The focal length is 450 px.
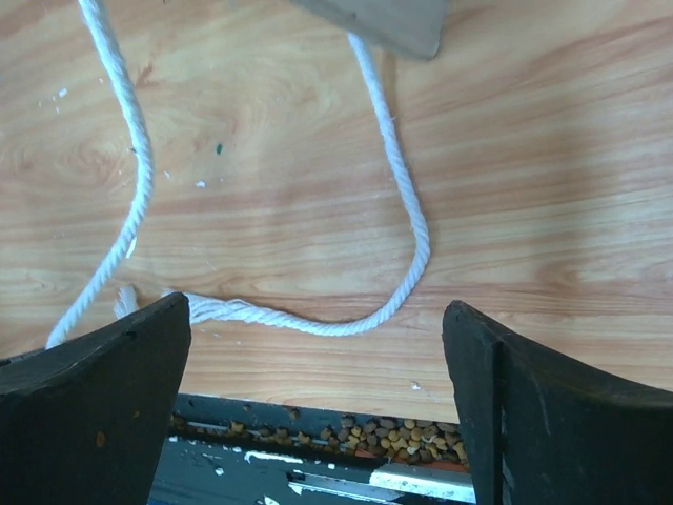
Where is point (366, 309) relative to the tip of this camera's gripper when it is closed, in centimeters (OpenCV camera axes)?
(2.3, 1.2, 8.5)

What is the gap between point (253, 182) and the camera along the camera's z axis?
0.807 ft

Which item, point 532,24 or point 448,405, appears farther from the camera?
point 448,405

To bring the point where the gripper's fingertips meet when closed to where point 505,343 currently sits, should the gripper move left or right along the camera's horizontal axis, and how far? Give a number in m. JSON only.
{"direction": "right", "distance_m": 0.044}

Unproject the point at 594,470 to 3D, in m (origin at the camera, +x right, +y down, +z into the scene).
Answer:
(0.035, 0.030, 0.062)

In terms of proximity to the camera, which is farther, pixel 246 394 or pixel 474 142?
pixel 246 394

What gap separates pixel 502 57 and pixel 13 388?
19.1 centimetres

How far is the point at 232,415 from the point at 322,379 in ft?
0.340

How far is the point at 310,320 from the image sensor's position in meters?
0.250

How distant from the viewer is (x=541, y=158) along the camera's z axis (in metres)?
0.184

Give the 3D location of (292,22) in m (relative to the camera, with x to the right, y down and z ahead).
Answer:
(-0.021, -0.111, 0.216)

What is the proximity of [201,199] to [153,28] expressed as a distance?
9.9 centimetres

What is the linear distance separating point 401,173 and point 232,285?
0.123 m

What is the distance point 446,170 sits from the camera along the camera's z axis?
0.202 metres

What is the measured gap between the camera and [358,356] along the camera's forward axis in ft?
0.795

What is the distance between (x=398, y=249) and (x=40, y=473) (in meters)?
0.170

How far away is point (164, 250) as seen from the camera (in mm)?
287

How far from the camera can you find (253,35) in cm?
22.6

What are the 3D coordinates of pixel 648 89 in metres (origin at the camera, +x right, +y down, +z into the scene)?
(0.114, -0.060, 0.164)

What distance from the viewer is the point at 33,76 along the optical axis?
303 millimetres

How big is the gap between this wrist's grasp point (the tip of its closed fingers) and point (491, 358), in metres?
0.065

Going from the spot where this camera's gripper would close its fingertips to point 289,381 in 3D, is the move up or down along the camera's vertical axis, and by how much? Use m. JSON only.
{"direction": "down", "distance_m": 0.059}

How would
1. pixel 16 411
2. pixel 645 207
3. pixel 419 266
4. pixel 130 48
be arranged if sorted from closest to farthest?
pixel 16 411, pixel 645 207, pixel 419 266, pixel 130 48

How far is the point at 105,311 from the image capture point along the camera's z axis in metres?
0.325

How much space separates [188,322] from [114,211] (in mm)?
188

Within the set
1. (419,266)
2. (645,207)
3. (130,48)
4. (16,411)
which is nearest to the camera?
(16,411)

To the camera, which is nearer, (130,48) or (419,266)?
(419,266)
